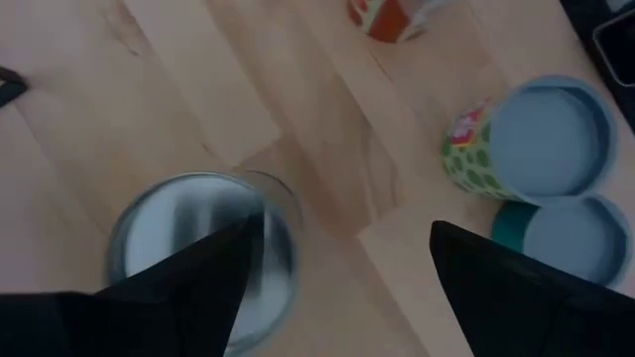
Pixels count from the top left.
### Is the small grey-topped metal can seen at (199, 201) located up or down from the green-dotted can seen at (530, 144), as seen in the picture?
Down

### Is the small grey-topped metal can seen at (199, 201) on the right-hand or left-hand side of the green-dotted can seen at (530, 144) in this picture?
Left

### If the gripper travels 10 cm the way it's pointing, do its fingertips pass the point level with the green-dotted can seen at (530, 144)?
Yes

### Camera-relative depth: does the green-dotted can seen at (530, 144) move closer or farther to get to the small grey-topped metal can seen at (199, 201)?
Closer

